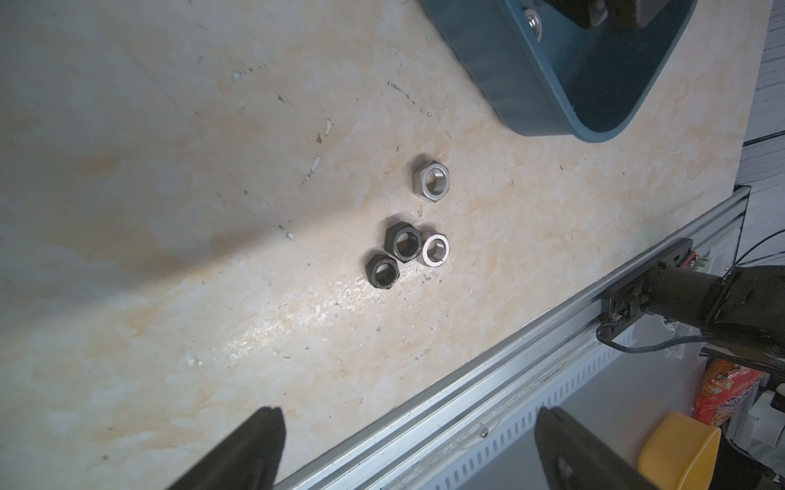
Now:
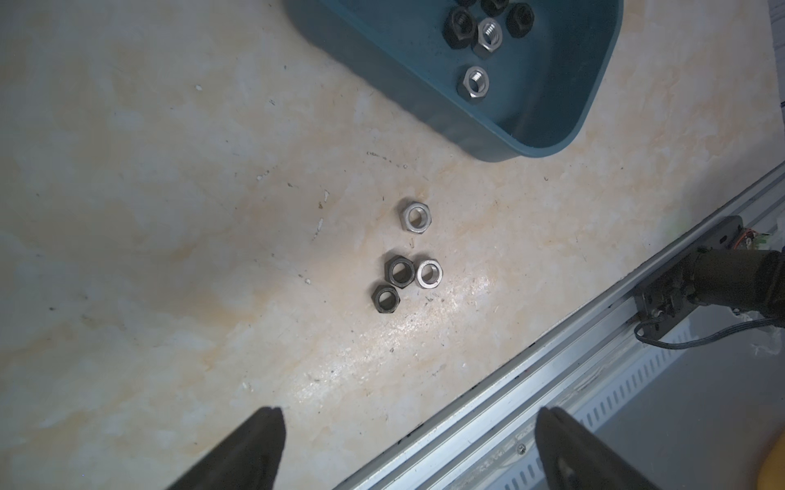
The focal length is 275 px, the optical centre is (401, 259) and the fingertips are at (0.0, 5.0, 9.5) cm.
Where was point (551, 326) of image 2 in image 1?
[531, 319]
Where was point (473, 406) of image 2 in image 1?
[448, 392]
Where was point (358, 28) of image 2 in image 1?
out of view
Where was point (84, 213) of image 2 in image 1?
out of view
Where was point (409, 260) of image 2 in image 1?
[417, 231]
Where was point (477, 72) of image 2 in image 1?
[533, 18]
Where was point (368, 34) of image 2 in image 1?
out of view
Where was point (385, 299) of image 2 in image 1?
[381, 272]
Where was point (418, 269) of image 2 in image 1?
[425, 243]
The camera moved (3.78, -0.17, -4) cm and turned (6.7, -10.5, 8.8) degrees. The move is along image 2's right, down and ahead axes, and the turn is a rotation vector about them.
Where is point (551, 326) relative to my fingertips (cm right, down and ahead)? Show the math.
In image 1: (531, 319)
Lens distortion: small
Corrected for the turn = (531, 319) rotated by (-6.7, 10.5, -8.8) degrees = (617, 335)
Shift in x = 617 - 551 = 66 px
Pixels from centre = 617 - 401 = 216 px
Depth = (focal length · move right - pixels from centre · move ahead) / shift = (275 · 3.78 - 216 · (-4)) / 66 = (1039.5 - (-864)) / 66 = 1903.5 / 66 = 28.8 cm
Right of the camera ≈ 15.6 cm
Down from the camera ≈ 6.5 cm
From the fingertips = (right, down, depth) - fingertips = (15.6, 6.5, 28.8) - (0.0, 5.0, 9.5) = (15.6, 1.5, 19.3) cm
Would closing now pinch that exact spot? no
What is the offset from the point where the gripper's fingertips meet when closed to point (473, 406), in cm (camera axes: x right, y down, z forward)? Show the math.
In image 1: (448, 392)
Lens distortion: small
Corrected for the turn = (448, 392) rotated by (-6.7, 10.5, -8.8) degrees = (533, 430)
Shift in x = 533 - 473 = 60 px
Pixels from centre = 533 - 401 = 132 px
Depth = (focal length · move right - pixels from centre · move ahead) / shift = (275 · 3.78 - 132 · (-4)) / 60 = (1039.5 - (-528)) / 60 = 1567.5 / 60 = 26.1 cm
Right of the camera ≈ 6.8 cm
Down from the camera ≈ 13.1 cm
From the fingertips = (right, down, depth) - fingertips = (6.8, 13.1, 26.1) - (0.0, 5.0, 9.5) = (6.8, 8.1, 16.6) cm
Would closing now pinch that exact spot? no
